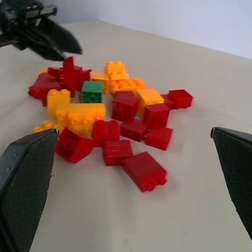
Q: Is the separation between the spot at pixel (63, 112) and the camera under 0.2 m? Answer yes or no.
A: No
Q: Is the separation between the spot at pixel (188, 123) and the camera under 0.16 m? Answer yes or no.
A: No
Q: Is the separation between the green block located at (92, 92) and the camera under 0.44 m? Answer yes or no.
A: Yes
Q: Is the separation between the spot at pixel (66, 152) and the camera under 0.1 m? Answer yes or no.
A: No
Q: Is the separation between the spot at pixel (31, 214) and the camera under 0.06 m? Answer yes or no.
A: No
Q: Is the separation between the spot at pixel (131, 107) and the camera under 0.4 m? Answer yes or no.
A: Yes
